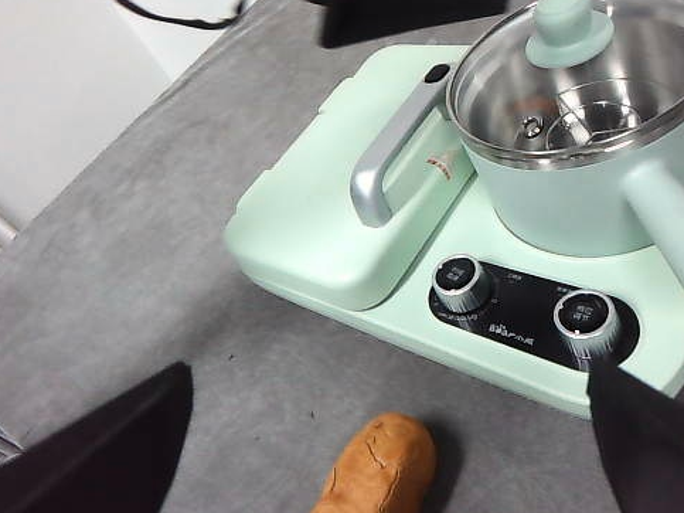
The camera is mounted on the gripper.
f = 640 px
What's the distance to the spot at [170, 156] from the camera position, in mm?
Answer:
Looks like 833 millimetres.
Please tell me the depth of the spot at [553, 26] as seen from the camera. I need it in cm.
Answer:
Roughly 32.8 centimetres.
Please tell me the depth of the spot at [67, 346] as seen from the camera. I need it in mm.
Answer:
Depth: 670 millimetres.
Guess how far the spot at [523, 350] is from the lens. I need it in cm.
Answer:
Its depth is about 36.2 centimetres.
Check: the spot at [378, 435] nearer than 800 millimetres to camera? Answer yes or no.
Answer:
yes
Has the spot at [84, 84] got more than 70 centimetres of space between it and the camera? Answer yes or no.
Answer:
yes
